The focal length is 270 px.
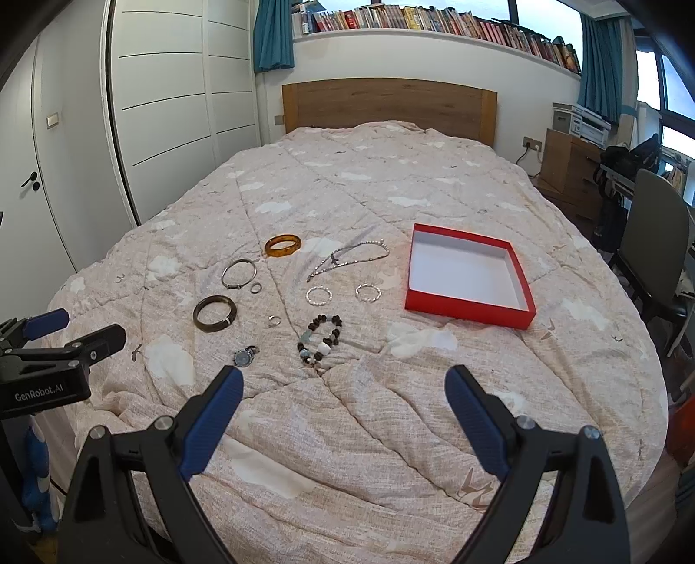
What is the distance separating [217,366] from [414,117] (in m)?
1.910

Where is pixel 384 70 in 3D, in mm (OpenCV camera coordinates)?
(287, -1572, 1389)

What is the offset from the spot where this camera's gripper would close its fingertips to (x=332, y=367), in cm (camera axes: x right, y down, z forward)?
(-1.5, 5.7, 19.5)

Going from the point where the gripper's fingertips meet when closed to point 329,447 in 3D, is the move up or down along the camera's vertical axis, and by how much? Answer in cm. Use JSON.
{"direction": "down", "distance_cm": 12.0}

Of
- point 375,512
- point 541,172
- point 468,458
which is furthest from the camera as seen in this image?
point 541,172

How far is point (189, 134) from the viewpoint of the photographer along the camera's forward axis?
1.139 m

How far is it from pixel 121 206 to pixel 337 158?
103.7 cm

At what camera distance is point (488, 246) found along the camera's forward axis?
0.477m

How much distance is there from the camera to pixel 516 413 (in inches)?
9.09

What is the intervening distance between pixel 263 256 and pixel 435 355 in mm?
360

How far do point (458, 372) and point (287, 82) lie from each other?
7.525 feet

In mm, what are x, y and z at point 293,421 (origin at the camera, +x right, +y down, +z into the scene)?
(-53, 138, 258)

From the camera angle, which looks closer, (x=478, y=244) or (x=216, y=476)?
(x=216, y=476)

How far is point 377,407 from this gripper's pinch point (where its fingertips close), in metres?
0.162

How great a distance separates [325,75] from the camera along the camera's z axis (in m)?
1.494

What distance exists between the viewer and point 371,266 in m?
0.460

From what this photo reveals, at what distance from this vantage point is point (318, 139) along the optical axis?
1.398 metres

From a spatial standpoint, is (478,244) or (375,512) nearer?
(375,512)

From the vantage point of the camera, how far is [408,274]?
42.2 cm

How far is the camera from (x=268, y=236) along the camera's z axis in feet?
1.842

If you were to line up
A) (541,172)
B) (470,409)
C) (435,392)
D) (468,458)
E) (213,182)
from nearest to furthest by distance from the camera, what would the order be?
(470,409), (468,458), (435,392), (213,182), (541,172)

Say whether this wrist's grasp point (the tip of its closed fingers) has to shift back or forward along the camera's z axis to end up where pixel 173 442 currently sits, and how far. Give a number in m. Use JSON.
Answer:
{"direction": "back", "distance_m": 0.070}

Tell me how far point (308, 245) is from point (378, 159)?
78.5cm

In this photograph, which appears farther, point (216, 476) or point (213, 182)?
point (213, 182)

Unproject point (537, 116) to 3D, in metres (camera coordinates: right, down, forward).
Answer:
(1.428, -1.299, 1.241)

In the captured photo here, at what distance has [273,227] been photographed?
588 millimetres

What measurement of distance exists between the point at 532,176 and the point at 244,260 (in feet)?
6.834
